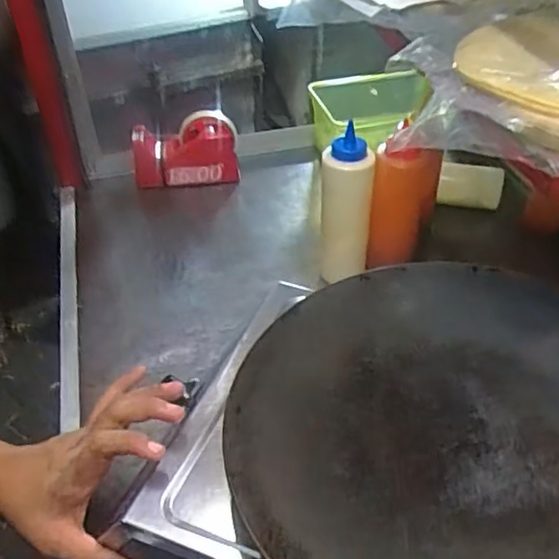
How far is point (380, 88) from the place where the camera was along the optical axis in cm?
106.3

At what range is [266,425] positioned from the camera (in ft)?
1.462

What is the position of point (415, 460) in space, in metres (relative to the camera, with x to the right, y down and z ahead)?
(0.096, 0.127, 0.427)

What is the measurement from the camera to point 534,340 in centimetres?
50.4

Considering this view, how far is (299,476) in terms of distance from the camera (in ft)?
1.358

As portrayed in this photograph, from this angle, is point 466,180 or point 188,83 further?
point 188,83

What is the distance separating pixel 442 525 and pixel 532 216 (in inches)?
25.22

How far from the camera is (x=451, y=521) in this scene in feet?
1.277

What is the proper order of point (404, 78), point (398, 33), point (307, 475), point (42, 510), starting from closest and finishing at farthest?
1. point (307, 475)
2. point (42, 510)
3. point (398, 33)
4. point (404, 78)

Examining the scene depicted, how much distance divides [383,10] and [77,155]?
21.54 inches

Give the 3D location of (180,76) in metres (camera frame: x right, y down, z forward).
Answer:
(-0.331, -0.677, 2.113)

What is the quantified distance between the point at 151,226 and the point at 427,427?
0.586 meters

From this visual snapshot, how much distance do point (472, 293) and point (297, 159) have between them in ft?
1.908

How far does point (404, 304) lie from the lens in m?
0.530

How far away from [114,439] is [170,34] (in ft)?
5.756

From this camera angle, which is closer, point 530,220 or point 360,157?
point 360,157

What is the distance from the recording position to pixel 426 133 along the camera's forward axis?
532 mm

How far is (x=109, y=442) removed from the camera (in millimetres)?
443

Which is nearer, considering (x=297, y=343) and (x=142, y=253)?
(x=297, y=343)

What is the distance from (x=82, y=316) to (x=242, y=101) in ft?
5.495

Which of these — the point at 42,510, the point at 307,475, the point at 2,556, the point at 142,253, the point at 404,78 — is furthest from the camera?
the point at 2,556

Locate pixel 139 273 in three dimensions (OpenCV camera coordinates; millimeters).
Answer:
(-186, -7, 838)

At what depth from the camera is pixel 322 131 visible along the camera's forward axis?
106.3 cm
